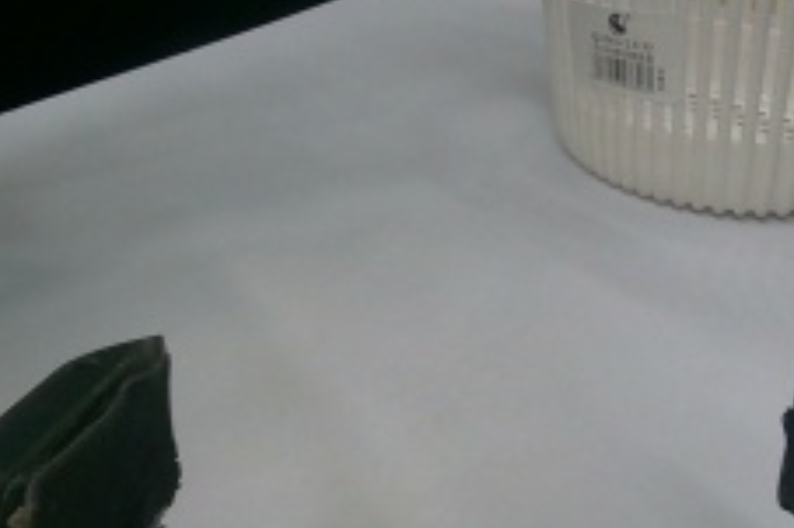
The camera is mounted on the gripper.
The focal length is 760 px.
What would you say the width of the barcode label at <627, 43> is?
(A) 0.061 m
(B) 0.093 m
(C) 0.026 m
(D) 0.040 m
(C) 0.026 m
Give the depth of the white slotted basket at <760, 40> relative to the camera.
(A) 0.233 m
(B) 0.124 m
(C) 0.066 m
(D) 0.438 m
(A) 0.233 m
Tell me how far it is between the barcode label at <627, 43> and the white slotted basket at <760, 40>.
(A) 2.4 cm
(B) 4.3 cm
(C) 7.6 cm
(B) 4.3 cm
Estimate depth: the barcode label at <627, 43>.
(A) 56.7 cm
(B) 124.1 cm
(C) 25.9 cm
(C) 25.9 cm
